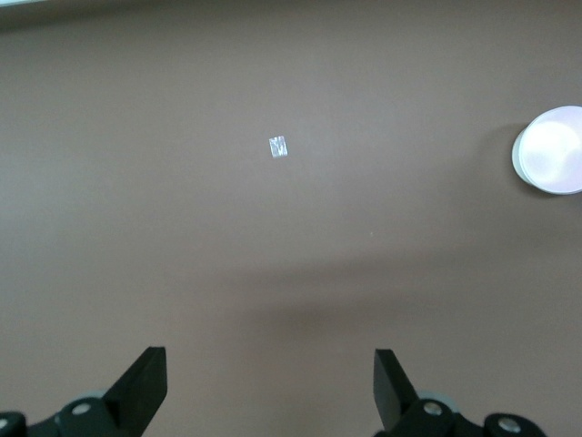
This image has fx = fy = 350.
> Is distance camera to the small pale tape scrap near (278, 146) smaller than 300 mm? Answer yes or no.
no
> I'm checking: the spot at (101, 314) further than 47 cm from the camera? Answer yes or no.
yes
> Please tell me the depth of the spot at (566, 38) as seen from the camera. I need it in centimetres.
It's roughly 50.9 cm from the lens.
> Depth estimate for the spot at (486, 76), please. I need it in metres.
Its depth is about 0.524 m.
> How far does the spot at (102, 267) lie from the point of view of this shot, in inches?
Its depth is about 24.0 in.
